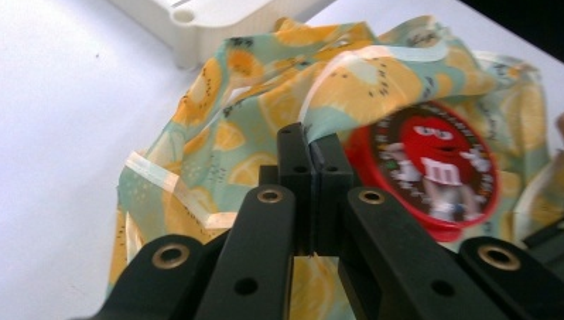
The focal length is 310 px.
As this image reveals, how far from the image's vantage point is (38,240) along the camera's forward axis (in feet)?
0.476

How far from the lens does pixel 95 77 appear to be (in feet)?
0.650

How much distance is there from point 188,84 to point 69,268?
12.9 centimetres

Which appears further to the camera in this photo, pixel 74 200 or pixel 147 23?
pixel 147 23

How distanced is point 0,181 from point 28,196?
1.6 centimetres

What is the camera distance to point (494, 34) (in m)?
0.345

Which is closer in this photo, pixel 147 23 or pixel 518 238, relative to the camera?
pixel 518 238

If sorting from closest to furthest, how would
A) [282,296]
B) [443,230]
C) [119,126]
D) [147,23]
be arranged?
[282,296] < [443,230] < [119,126] < [147,23]

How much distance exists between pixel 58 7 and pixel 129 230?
19.1 cm

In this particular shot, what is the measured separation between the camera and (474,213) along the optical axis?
0.387ft

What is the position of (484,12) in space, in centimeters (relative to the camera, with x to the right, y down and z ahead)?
(25.9, -18.9, 38.8)

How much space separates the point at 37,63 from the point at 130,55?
55 millimetres

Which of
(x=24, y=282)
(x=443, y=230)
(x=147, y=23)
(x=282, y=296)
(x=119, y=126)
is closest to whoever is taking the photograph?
(x=282, y=296)

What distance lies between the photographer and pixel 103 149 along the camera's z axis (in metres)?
0.175

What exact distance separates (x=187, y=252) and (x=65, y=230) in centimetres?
12.5

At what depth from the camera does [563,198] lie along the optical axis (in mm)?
164

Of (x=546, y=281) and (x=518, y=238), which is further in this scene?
(x=518, y=238)

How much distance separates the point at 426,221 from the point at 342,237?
48 mm

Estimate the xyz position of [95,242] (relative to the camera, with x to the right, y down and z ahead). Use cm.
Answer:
(-9.2, 4.1, 15.0)

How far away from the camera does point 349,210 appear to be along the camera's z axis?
0.073 meters

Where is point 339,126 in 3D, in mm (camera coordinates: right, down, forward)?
(21, -12, 111)

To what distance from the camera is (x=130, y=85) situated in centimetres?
20.0

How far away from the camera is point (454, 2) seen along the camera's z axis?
36.2cm
